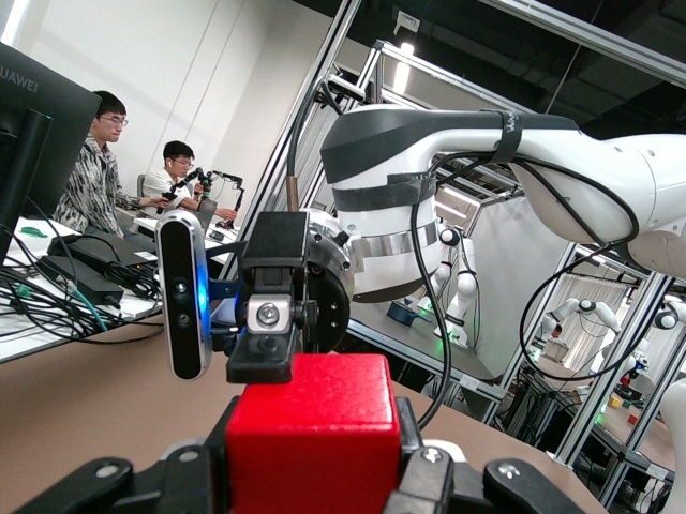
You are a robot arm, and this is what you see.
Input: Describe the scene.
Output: A gripper holds a block in front of a white robot arm with black cables. Two people are at a cluttered table on the left, one of them handling a small dark device. More white robot arms and metal frames stand in the background.
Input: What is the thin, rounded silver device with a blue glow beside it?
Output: A camera module
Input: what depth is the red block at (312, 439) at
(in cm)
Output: Roughly 11.7 centimetres
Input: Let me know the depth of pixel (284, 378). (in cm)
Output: Roughly 14.3 centimetres
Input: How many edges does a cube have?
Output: 12
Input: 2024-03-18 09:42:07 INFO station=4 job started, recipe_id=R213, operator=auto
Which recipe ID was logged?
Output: R213
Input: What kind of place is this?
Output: A robotics lab or workshop
